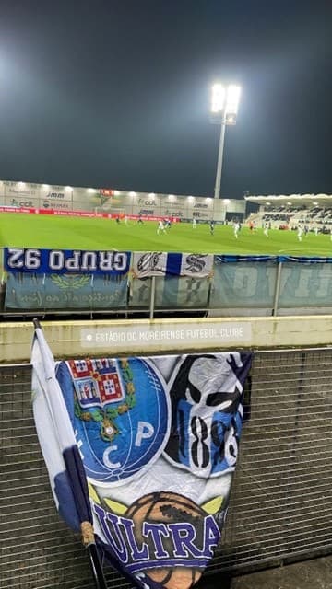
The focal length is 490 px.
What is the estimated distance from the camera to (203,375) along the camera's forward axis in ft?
12.4

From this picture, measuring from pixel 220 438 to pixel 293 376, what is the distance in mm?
1551

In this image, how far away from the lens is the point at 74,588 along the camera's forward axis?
165 inches

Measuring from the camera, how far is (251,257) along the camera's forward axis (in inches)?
443

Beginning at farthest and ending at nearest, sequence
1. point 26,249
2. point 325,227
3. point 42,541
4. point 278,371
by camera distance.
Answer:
point 325,227 > point 26,249 > point 278,371 > point 42,541

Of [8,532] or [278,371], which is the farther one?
[278,371]

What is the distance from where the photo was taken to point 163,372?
366cm

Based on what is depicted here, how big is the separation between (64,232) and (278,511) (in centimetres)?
3158

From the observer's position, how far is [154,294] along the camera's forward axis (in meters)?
11.1

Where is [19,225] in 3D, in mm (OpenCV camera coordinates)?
(-11638, -5470, 39000)

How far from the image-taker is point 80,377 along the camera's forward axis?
3.44 meters

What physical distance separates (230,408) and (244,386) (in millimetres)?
233

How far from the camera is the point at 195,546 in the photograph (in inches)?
146

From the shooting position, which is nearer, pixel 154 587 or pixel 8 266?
pixel 154 587

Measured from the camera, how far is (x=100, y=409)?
352cm

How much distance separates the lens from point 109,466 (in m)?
3.56

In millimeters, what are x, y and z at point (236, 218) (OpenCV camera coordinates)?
(10397, -11213, 72188)

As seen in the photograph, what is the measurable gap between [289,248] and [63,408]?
29178 mm

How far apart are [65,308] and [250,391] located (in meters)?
7.05

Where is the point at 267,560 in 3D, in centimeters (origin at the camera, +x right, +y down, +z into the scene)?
(98, 257, 472)

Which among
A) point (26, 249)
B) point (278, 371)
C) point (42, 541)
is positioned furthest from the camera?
point (26, 249)

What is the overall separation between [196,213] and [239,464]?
7047cm
